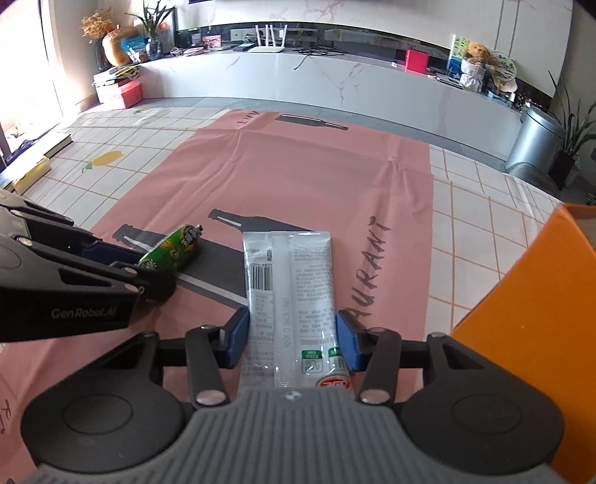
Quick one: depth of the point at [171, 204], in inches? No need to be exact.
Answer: It's 9 in away.
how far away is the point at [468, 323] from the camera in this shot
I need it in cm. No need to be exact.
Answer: Its depth is about 14 cm.
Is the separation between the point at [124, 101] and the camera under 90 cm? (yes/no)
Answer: No.
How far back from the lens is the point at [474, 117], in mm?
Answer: I'd say 1153 mm.
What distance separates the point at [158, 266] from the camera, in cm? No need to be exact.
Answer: 17 cm or so.
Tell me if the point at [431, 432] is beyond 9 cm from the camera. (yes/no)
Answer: No.
